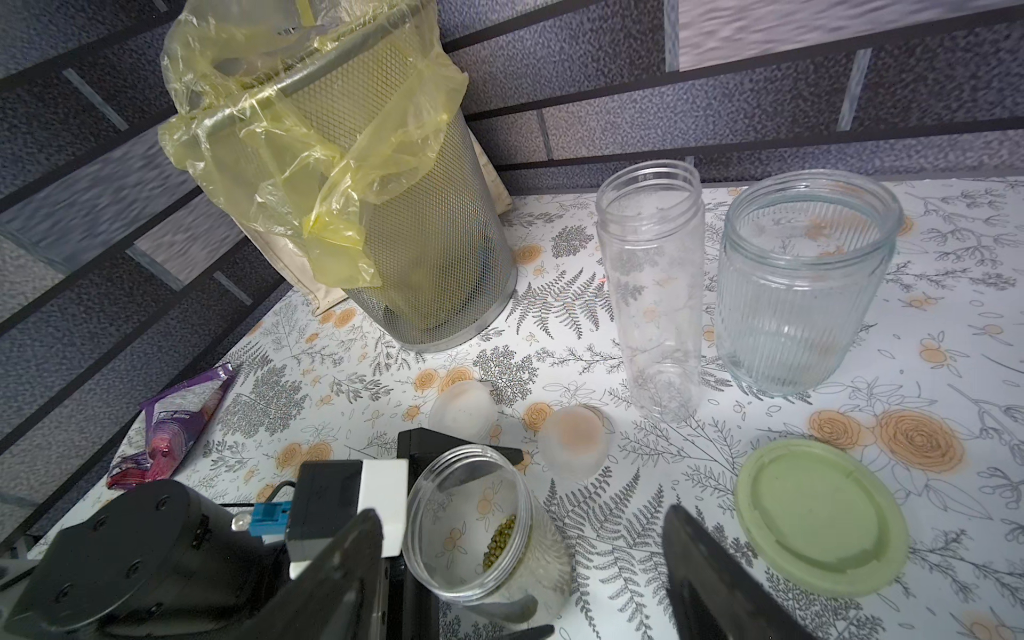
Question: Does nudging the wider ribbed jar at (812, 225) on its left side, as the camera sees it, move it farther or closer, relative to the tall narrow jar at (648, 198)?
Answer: Farther

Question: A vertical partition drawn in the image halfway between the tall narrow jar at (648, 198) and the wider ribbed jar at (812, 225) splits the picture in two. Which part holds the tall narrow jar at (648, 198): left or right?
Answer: Left

